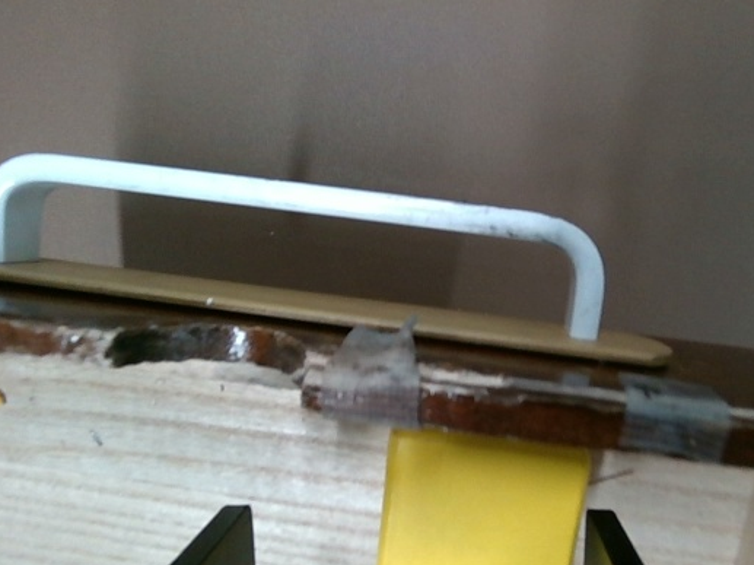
Turned a quarter turn counterclockwise, would the handle located at <25, 180> sit above the small bright yellow block located at <482, 511> in the picture? Return JSON. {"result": "no"}
From the camera's view, is it untrue that the small bright yellow block located at <482, 511> is not to the right of the handle located at <25, 180>? Return JSON. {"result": "yes"}
